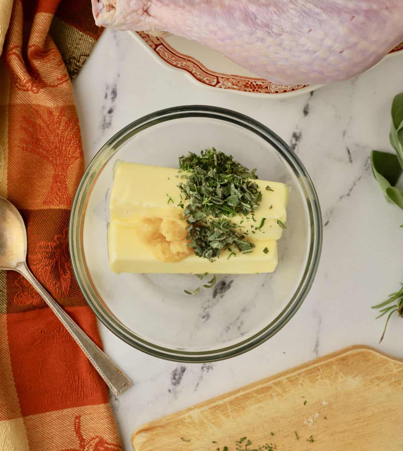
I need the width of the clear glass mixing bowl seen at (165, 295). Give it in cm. Best guess: 18.3 cm.
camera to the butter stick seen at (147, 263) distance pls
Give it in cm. Roughly 45.8 cm.
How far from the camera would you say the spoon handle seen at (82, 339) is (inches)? 19.3 in.
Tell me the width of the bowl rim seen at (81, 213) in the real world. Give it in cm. Close to 17.9 cm.
